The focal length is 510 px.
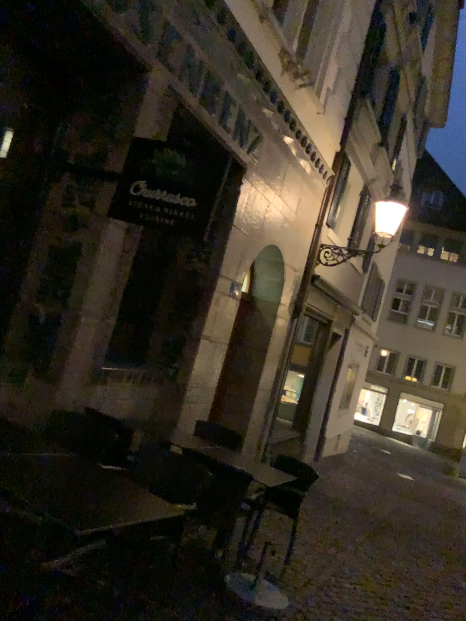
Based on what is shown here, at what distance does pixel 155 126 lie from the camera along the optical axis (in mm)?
3920

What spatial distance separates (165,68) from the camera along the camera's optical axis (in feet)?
13.0

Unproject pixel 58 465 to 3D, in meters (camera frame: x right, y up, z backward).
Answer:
(-0.78, -0.72, -2.29)

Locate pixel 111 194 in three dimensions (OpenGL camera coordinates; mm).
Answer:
(-839, 764, -3564)

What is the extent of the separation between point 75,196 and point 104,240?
1.34 feet

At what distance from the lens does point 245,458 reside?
13.9ft

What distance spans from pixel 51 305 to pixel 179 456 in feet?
4.77

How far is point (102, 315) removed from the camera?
3895 mm

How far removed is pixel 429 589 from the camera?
4.53 meters

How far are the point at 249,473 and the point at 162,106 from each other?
2.89 meters

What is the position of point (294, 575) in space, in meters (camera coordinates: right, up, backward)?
(0.48, -2.11, -3.99)

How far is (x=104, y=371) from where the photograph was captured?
447cm

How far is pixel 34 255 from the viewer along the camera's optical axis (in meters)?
3.79

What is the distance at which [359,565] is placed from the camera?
183 inches

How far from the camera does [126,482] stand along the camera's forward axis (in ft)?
7.75
